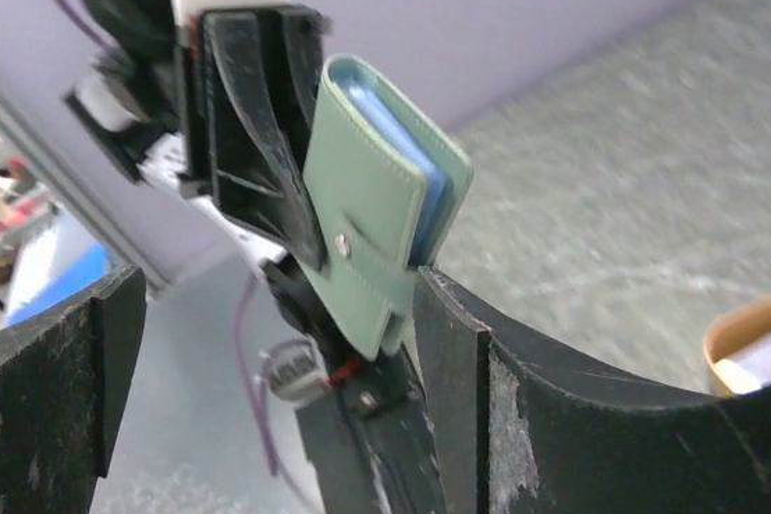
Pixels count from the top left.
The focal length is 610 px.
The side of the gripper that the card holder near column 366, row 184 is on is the right.
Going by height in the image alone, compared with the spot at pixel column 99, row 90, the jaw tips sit lower.
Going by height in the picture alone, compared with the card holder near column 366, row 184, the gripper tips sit lower.
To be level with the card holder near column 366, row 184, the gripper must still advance 6.3 cm.
